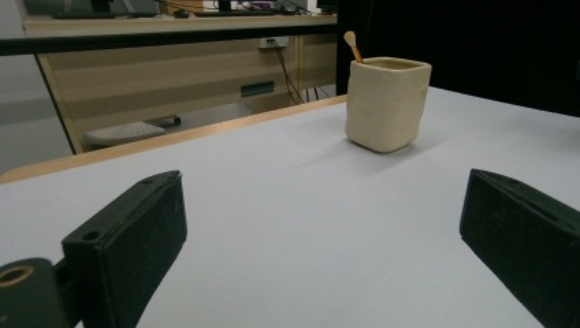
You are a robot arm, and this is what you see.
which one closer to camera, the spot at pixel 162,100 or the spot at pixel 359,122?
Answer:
The spot at pixel 359,122
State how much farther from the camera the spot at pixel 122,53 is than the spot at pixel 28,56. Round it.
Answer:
18 cm
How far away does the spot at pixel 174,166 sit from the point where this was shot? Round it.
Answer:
36 cm
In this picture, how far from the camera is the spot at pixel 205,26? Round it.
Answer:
123 cm
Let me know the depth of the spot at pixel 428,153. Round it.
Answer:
39 cm
